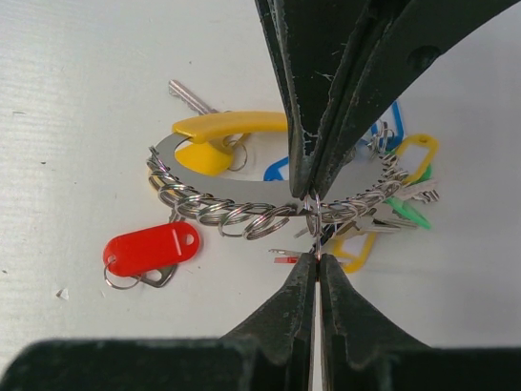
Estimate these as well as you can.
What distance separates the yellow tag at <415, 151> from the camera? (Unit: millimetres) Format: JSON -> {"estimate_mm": 269}
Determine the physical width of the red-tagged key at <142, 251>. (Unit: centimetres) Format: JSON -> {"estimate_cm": 2.2}
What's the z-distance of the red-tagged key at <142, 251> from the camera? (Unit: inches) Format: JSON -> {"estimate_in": 8.4}
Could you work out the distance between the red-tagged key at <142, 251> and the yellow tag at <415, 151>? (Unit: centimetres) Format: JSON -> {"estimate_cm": 17.5}
